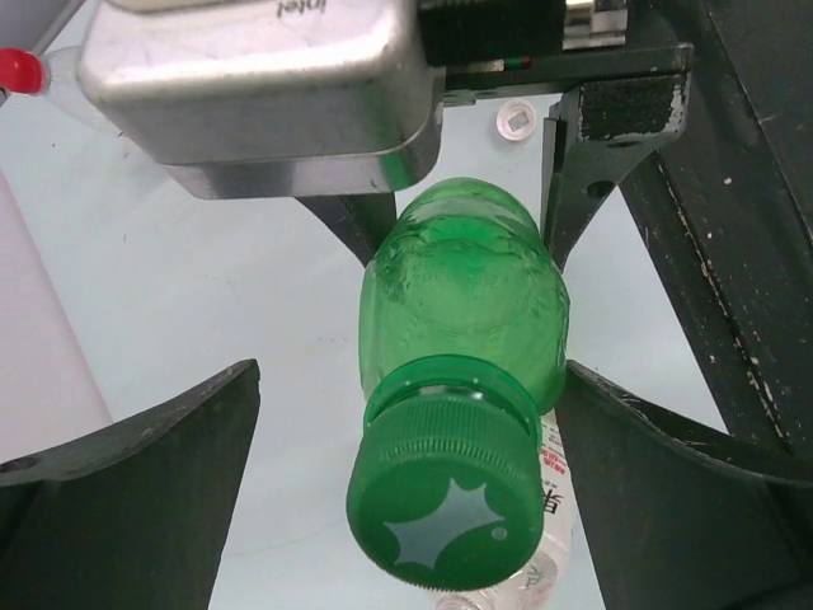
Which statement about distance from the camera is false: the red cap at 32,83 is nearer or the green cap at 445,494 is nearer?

the red cap is nearer

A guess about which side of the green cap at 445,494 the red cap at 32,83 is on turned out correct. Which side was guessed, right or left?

left

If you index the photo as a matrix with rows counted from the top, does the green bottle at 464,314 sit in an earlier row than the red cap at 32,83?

no

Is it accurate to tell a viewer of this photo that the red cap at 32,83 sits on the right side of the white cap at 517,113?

no

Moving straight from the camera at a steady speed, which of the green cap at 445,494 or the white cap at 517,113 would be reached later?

the white cap

